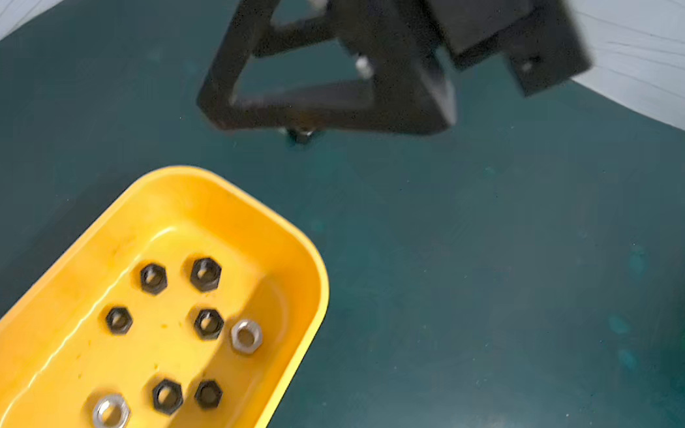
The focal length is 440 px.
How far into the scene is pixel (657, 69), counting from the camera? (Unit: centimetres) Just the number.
65.0
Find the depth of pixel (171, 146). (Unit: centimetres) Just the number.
39.7
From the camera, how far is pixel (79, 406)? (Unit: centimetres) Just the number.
26.4
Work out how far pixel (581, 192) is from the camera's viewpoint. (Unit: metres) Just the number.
0.533
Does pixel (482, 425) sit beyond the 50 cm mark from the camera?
No.
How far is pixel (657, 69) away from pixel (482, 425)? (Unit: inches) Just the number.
19.8
